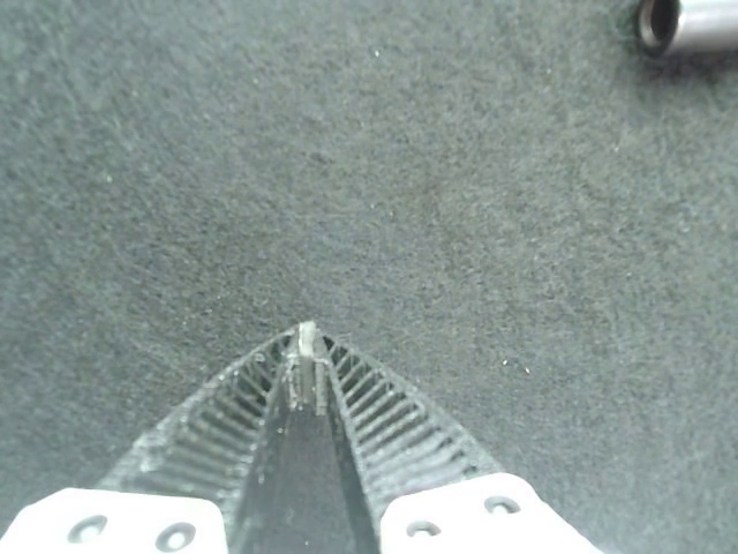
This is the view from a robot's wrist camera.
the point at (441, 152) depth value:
129 millimetres
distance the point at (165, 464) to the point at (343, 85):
91 millimetres
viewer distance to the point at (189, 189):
127 millimetres
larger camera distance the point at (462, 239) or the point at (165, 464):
the point at (462, 239)
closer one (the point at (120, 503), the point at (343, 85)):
the point at (120, 503)
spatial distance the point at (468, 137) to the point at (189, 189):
69 millimetres
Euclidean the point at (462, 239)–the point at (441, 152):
22 millimetres
